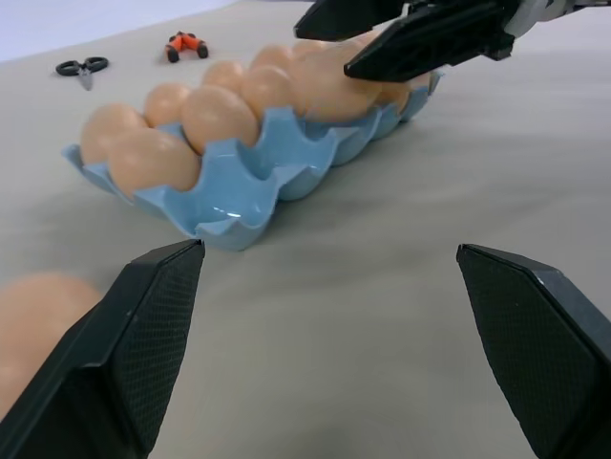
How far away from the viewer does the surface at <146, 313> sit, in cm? 6.6cm
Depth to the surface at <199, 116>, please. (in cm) 20.6cm
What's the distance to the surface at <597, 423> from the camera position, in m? 0.057m
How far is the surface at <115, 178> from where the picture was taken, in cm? 18.2cm
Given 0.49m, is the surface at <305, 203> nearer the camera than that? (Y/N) Y
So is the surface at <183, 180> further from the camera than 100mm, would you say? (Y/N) Y
